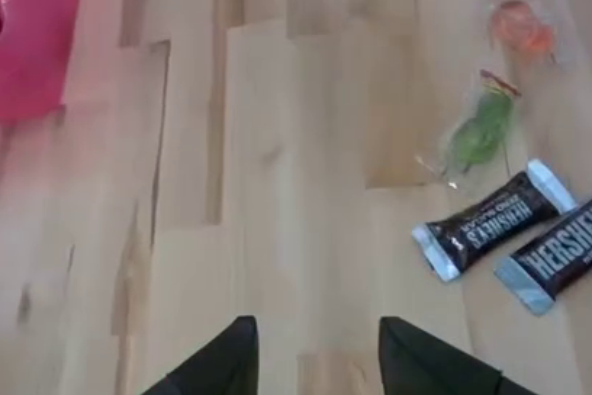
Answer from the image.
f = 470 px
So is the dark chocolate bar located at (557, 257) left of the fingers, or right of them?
Right.
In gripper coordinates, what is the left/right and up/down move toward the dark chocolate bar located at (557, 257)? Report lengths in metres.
Right: 0.129 m, then down: 0.025 m.
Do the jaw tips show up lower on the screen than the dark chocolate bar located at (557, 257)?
Yes.
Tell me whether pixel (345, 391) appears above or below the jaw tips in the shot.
Below.
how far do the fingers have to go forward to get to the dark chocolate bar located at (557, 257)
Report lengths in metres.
0.121 m.
